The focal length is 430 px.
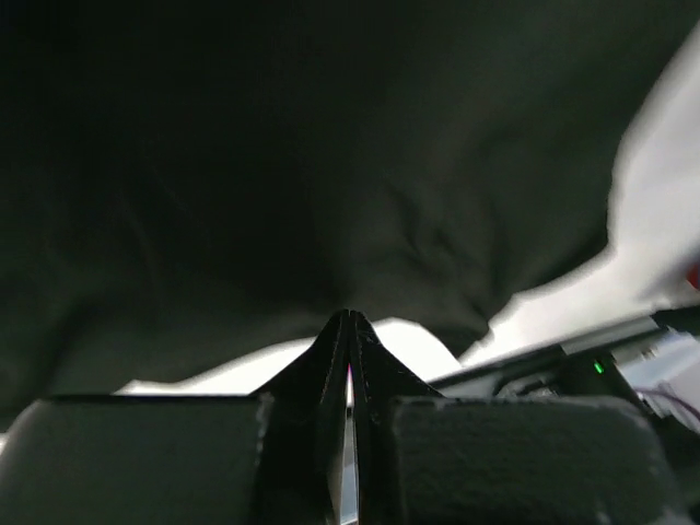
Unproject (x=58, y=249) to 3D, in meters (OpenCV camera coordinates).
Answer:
(-0.093, -0.009, 0.138)

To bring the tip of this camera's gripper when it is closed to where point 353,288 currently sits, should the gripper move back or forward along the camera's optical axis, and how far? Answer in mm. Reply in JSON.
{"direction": "forward", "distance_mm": 44}

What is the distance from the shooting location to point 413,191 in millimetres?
165

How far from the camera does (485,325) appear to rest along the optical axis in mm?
244

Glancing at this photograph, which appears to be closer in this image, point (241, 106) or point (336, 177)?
point (241, 106)

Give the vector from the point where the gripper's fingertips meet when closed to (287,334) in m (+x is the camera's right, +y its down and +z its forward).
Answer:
(-0.027, 0.010, 0.049)

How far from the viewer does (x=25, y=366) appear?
164 mm

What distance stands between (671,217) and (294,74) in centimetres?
22.9

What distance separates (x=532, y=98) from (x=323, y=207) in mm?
84

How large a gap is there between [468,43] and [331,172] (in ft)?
0.187

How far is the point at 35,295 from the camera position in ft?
0.477

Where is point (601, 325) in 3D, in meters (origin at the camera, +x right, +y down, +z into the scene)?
(0.210, 0.041, 0.354)

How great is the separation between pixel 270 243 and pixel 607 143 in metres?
0.149

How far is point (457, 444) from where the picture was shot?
0.030m

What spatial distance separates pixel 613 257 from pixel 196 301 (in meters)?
0.237

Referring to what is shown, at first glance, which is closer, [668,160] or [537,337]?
[668,160]

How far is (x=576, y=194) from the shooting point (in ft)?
0.663

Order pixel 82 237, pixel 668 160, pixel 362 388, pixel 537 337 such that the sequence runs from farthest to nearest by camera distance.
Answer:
pixel 537 337, pixel 668 160, pixel 82 237, pixel 362 388

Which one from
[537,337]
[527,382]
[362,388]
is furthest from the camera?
[527,382]

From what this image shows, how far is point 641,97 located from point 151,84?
0.175m

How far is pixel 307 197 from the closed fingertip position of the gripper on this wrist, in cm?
4.6

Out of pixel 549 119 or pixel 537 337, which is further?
pixel 537 337

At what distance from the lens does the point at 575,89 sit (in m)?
0.153

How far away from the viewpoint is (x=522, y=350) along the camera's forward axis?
1.118 ft

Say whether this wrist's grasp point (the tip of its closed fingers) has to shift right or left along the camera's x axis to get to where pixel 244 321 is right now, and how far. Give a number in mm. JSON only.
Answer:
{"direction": "left", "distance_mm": 43}

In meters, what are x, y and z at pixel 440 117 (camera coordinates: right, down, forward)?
(0.031, -0.053, 0.143)

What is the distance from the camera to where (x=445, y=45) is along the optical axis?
12.3 centimetres
